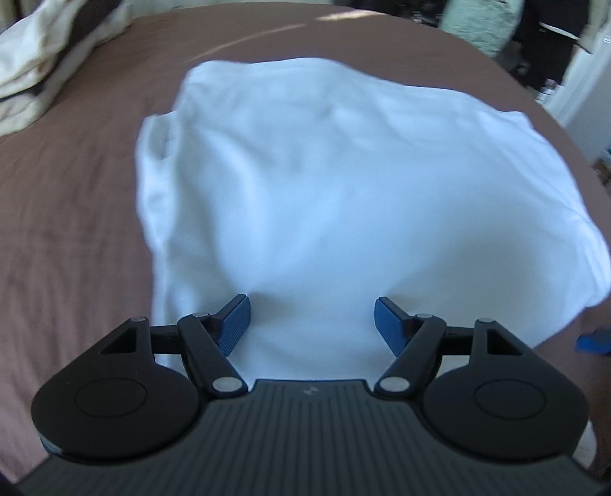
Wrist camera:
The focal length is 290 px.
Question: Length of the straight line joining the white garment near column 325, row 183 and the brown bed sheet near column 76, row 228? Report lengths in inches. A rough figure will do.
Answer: 8

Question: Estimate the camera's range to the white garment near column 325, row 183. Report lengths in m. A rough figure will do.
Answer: 0.21

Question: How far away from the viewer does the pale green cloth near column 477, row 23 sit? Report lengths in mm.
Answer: 696

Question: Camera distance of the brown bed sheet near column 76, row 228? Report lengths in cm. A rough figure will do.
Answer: 17

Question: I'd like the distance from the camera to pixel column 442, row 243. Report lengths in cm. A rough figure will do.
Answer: 20

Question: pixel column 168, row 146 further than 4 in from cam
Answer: Yes.

